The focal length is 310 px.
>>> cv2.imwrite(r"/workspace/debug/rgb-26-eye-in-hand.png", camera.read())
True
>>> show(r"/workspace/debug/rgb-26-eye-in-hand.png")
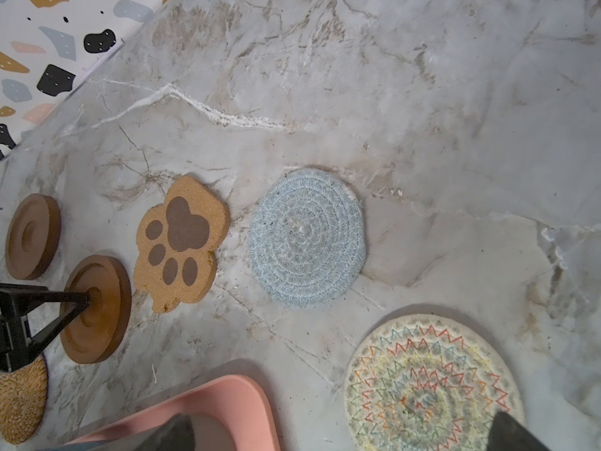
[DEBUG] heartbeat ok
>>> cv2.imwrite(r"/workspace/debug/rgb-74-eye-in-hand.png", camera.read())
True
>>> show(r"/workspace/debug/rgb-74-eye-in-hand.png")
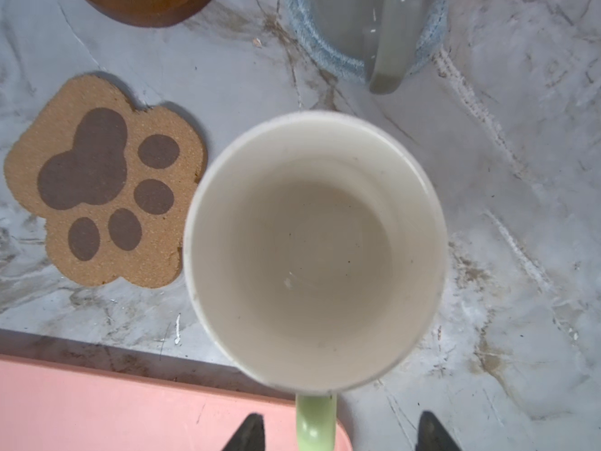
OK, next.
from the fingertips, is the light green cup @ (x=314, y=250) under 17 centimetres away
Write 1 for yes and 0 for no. 1
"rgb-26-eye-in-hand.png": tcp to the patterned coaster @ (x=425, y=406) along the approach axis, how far 7 centimetres
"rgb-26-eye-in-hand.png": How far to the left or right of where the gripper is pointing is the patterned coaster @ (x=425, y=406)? 5 centimetres to the right
